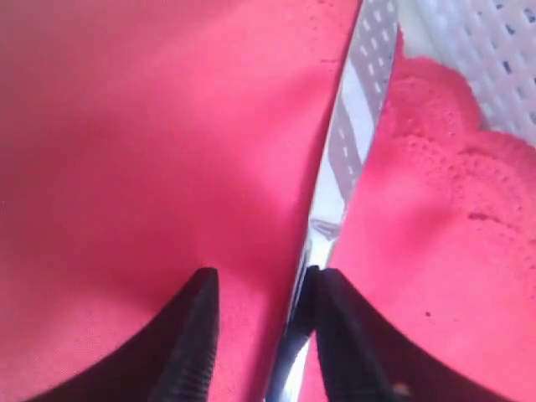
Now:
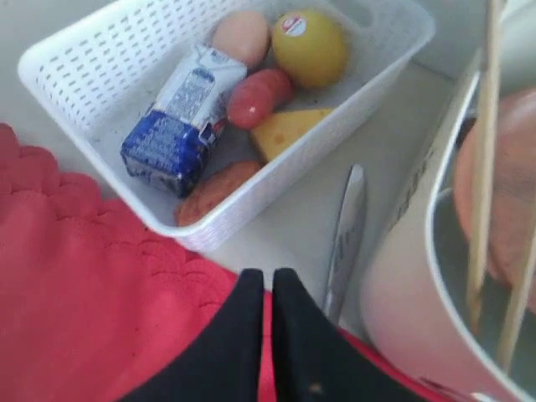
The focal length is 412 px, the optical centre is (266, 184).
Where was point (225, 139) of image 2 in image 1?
out of view
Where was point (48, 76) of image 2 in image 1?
out of view
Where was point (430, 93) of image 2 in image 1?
out of view
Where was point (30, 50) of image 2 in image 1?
out of view
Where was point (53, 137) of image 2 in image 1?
out of view
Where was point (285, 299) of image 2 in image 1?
on the gripper
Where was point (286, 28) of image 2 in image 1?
out of view
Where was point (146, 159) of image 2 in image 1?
out of view
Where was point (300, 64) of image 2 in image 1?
out of view
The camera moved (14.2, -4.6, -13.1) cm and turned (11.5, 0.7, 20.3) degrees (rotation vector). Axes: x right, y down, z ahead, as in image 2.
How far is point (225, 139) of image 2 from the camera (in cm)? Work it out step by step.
Same point in image 1: out of view, so can't triangulate
Depth by eye ≈ 31.2 cm
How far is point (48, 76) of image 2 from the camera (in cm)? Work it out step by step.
Same point in image 1: out of view, so can't triangulate
Depth by eye ≈ 24.7 cm
